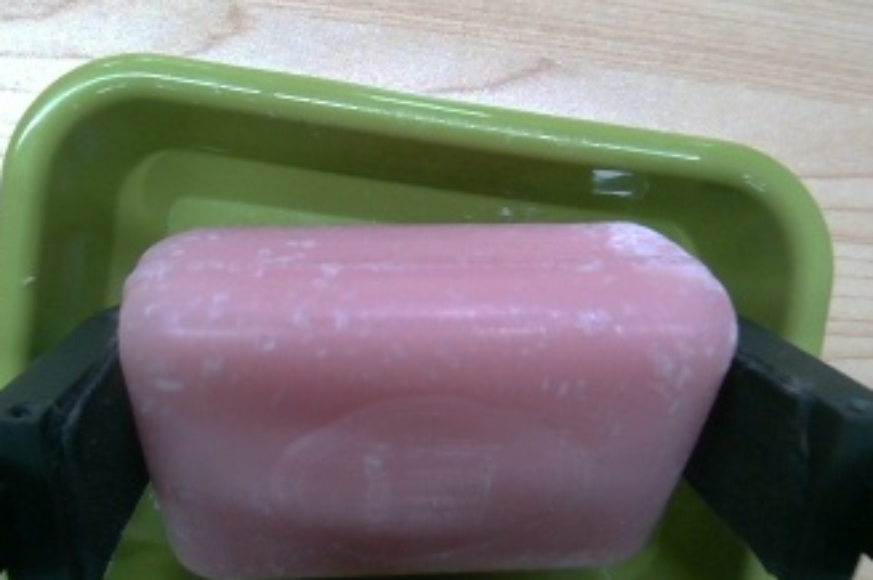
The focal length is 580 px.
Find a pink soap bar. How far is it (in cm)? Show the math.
Pixel: (424, 392)
Edge pixels: (138, 407), (715, 393)
Size in pixels = sqrt((715 - 138)^2 + (407 - 393)^2) = 577 px
Actual size: about 6.8 cm
Distance = focal length * actual size / size in pixels = 580 * 6.8 / 577 = 6.8 cm
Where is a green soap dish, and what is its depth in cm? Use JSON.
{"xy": [166, 145], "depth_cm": 10.0}
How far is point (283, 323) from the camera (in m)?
0.061
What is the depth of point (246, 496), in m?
0.073
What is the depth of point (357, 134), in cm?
8.5
